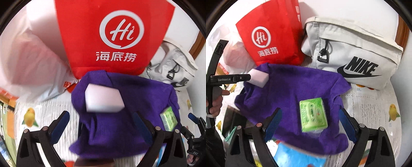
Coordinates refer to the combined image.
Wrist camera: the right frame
(1) How long would a straight line from the grey Nike bag at [353, 57] to the fruit-print tablecloth at [373, 109] be? Give it in millimeters.
Solution: Approximately 159 millimetres
(2) What's the green tissue pack at [313, 114]'s width? Give it in millimeters.
Solution: Approximately 55 millimetres
(3) Find the real distance, not the image one, between the foam block at [259, 79] and the green tissue pack at [313, 114]. Give it in millimeters.
Solution: Approximately 213 millimetres
(4) Tell me the distance from the camera to the green tissue pack at [313, 114]. Give it in millimeters.
Solution: Approximately 162 millimetres
(5) Camera distance of the foam block at [259, 79]? Give it in millimeters.
Solution: Approximately 229 millimetres
(6) Camera-to-fruit-print tablecloth at [373, 109] range? Give it in millimeters.
Solution: Approximately 174 millimetres
